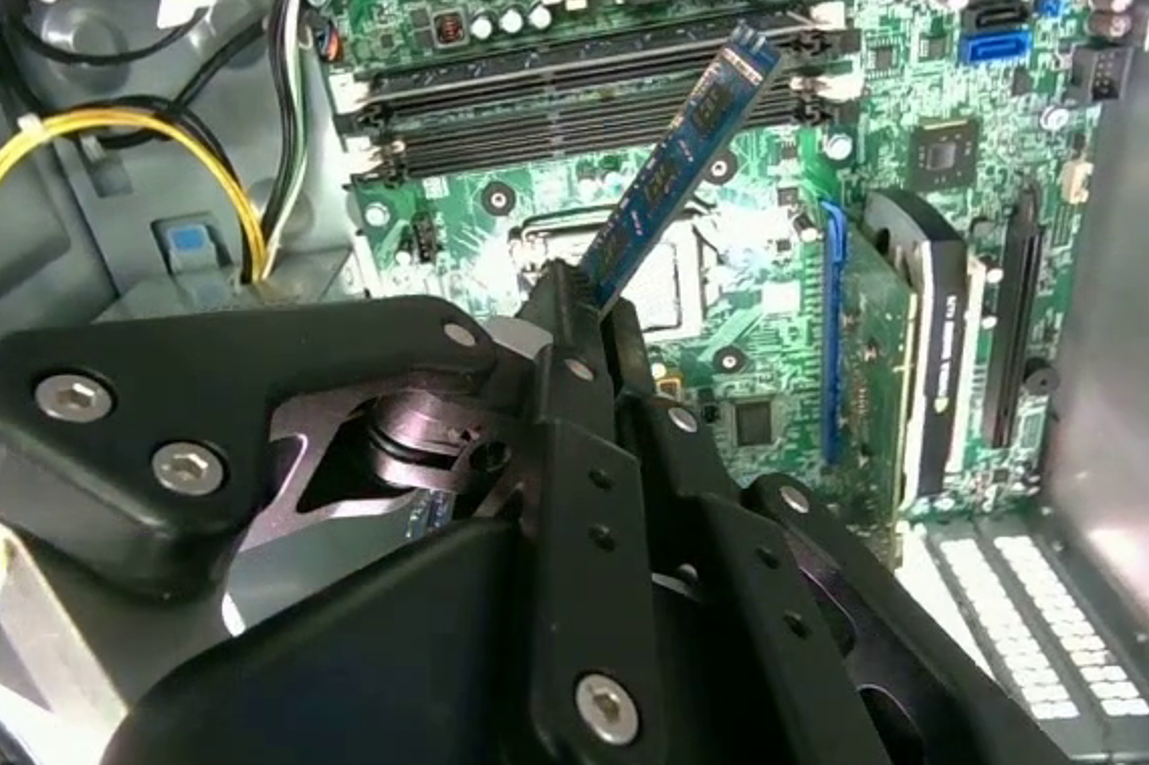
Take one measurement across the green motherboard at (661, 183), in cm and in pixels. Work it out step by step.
Physical size ≈ 25.4 cm
Opposite edges: (338, 118), (1070, 266)
Apparent size = sqrt((1070 - 338)^2 + (266 - 118)^2) = 747 px
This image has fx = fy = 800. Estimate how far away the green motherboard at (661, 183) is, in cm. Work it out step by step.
Distance = focal length * physical size / apparent size = 800 * 25.4 / 747 = 27.2 cm
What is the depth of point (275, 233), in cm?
27.8
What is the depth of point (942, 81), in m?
0.25
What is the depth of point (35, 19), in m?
0.26
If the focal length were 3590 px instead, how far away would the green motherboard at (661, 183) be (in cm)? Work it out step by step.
Distance = focal length * physical size / apparent size = 3590 * 25.4 / 747 = 122.1 cm
